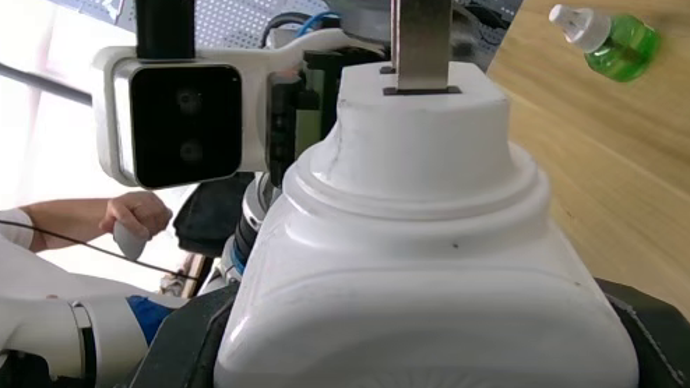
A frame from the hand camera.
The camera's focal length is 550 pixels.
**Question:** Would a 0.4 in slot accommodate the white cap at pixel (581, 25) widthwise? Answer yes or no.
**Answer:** no

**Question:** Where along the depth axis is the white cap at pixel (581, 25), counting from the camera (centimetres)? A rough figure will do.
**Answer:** 40

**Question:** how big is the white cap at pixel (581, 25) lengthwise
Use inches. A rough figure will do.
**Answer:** 2

